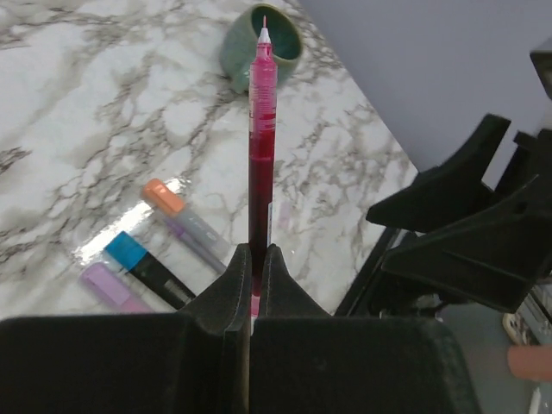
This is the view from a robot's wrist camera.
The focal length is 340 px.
Is distance camera to the point at (250, 59) smaller than 20cm?
=> no
Is distance camera to the pen located at (261, 129) smaller than 30cm?
=> yes
Is distance camera to the point at (111, 205) smaller than 70cm?
=> yes
Is distance camera to the point at (423, 277) smaller than 10cm?
=> no
Is distance camera to the point at (294, 114) smaller than 30cm?
=> no
